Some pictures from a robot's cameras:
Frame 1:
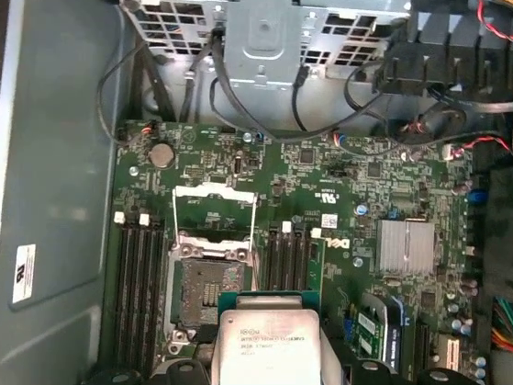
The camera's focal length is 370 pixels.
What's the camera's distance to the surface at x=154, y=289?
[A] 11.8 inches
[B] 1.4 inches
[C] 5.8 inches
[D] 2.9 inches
A
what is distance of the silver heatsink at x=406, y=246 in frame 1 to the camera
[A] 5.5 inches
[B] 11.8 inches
B
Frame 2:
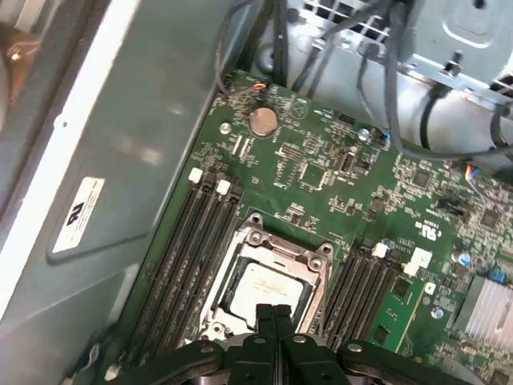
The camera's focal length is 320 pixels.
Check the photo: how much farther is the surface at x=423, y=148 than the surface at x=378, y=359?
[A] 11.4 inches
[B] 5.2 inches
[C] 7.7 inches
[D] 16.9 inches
B
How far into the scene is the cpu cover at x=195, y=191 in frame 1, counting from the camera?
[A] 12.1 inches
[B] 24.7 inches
A
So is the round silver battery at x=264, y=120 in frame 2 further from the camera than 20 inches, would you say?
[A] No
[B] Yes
A
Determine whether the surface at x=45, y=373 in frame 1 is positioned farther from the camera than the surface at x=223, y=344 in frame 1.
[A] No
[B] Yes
B
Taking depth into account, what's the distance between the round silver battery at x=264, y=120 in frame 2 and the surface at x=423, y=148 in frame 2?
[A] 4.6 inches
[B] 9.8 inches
A
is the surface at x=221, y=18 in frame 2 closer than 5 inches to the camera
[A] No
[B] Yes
A
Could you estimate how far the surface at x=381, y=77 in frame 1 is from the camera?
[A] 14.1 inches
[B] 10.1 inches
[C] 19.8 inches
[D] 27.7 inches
B
